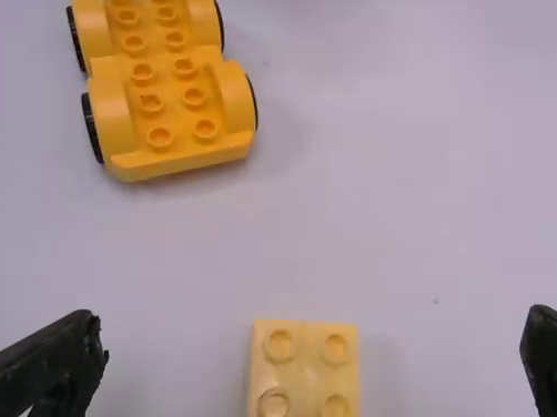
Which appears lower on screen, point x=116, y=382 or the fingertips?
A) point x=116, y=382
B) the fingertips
A)
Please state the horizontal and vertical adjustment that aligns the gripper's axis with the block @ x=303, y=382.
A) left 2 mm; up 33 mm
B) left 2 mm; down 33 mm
B)
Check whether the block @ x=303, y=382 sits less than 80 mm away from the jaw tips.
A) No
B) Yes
B)
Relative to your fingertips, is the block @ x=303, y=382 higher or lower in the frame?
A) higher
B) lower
B)
